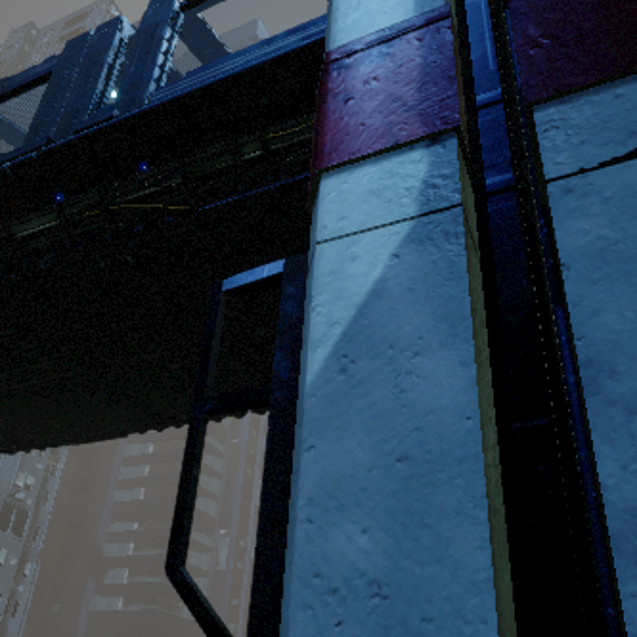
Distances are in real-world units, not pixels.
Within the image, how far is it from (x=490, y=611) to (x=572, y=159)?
6.59 ft

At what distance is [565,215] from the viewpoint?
8.91 feet

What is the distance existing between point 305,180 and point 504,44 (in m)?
3.08

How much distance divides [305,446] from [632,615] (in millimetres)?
1348

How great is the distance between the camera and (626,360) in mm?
2226

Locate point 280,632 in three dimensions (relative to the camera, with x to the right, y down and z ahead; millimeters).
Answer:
(-157, 1285, 2349)

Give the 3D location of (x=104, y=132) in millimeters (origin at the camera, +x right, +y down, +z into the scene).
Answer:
(-2326, -1953, 6967)

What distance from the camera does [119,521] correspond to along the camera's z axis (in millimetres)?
66745

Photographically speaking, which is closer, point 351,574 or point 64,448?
point 351,574

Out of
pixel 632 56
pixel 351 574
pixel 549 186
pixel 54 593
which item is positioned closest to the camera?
pixel 351 574

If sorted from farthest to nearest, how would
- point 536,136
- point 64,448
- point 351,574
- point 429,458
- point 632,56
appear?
point 64,448, point 536,136, point 632,56, point 429,458, point 351,574

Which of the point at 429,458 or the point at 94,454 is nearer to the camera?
the point at 429,458

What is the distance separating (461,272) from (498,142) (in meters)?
0.65

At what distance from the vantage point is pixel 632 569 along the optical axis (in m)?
1.83

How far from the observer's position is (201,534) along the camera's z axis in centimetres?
6846

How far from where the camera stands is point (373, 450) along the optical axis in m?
2.43

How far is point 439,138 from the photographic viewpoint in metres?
3.33

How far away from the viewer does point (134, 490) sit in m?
68.4

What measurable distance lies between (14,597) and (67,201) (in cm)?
4908

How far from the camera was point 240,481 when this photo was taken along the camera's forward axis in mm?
74076

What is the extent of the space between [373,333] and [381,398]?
34 cm

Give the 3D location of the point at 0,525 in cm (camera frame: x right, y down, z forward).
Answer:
(-2397, 1576, 4453)

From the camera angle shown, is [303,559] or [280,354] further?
[280,354]
